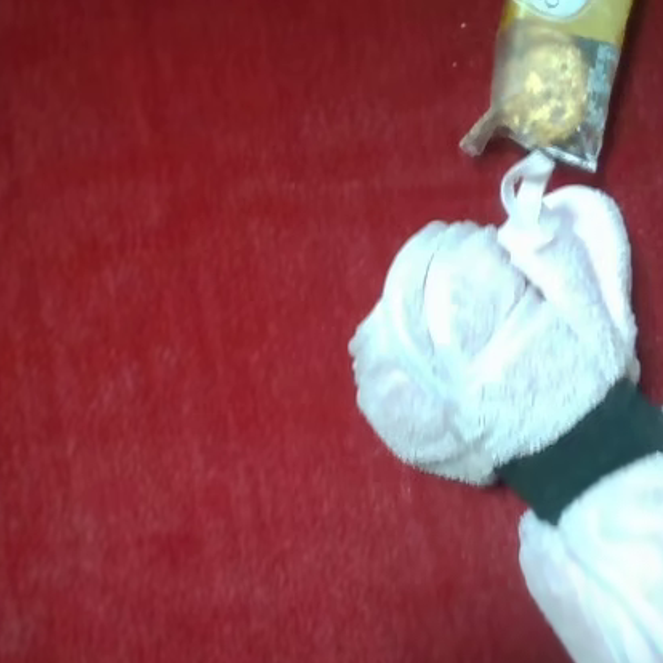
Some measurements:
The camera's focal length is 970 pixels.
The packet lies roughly 0.288m from the fingertips.
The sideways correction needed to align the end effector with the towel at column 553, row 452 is 0.076m right.
